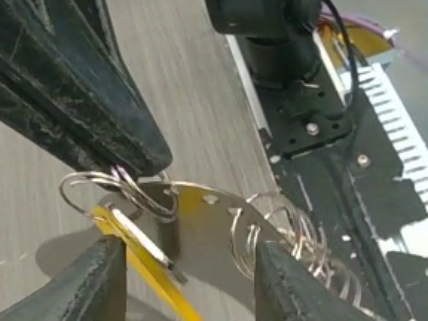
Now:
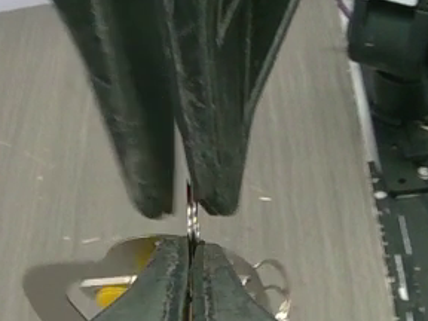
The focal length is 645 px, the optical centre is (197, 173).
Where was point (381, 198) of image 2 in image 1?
[275, 162]
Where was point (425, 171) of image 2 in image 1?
[313, 127]
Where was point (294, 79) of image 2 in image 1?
[176, 63]
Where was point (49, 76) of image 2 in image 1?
out of view
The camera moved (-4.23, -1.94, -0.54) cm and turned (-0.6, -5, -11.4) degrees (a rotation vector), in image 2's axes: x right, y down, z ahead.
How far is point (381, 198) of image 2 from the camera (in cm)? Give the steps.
In image 1: (275, 162)
Lens distortion: small
Without the rotation = (275, 162) rotated by (0.6, 5, 11.4) degrees = (334, 177)
Parallax in x = 334 - 381 = -47 px
Pixels from centre = 334 - 197 = 137 px
Depth = (focal length * move right - pixels from centre * move ahead) / parallax = (645 * (-4.23) - 137 * (-0.54)) / (-47) = (-2728.35 - (-73.98)) / (-47) = -2654.37 / (-47) = 56.5 cm
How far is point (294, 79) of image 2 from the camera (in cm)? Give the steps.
In image 1: (176, 63)
Lens distortion: small
Without the rotation = (176, 63) rotated by (0.6, 5, 11.4) degrees = (255, 59)
Parallax in x = 255 - 294 = -39 px
Pixels from centre = 255 - 197 = 58 px
Depth = (focal length * move right - pixels from centre * move ahead) / parallax = (645 * (-4.23) - 58 * (-0.54)) / (-39) = (-2728.35 - (-31.32)) / (-39) = -2697.03 / (-39) = 69.2 cm
